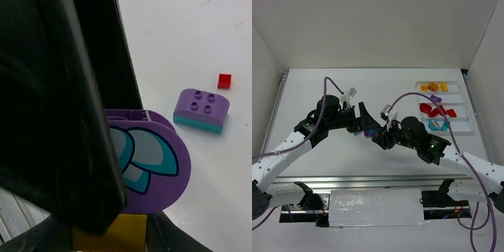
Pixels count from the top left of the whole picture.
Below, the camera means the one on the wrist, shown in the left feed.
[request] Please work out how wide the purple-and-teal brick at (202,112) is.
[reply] ~6.1 centimeters
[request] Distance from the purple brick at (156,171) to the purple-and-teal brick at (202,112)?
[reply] ~25.4 centimeters
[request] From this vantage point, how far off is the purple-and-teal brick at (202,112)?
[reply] ~34.3 centimeters
